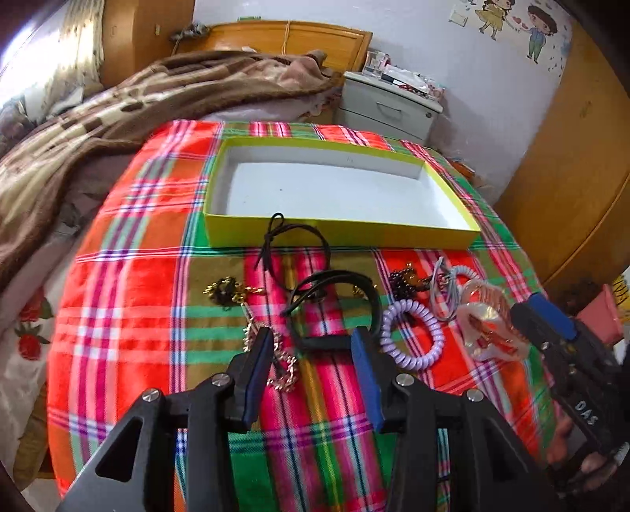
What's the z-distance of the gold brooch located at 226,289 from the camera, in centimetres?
15.2 centimetres
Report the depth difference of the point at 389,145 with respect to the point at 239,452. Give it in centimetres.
28.8 centimetres
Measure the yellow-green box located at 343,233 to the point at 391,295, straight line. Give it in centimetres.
6.3 centimetres
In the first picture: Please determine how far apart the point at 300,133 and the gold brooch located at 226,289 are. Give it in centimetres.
30.4 centimetres
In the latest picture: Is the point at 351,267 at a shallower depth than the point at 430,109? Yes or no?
yes
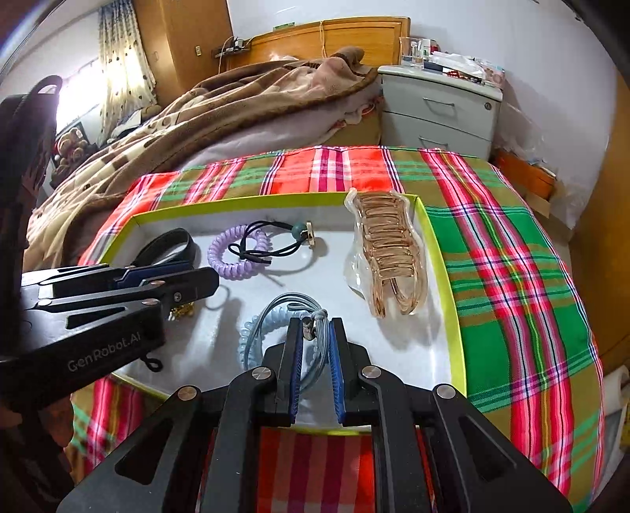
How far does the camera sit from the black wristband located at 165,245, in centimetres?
20.0 centimetres
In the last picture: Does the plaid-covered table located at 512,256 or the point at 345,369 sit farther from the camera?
the plaid-covered table located at 512,256
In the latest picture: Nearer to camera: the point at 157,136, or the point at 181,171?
the point at 181,171
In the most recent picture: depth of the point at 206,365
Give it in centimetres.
13.1 centimetres
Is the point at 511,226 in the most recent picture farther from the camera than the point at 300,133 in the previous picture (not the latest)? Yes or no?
no
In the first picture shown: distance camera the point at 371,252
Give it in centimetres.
20.8 centimetres
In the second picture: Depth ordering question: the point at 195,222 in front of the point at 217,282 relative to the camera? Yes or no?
no
